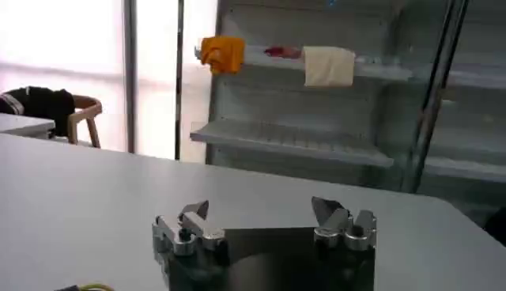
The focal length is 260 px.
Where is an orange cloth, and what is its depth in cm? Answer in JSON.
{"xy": [222, 53], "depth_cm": 108.3}
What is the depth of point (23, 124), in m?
0.83
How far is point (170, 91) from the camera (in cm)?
180.2
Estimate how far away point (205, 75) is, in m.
1.71
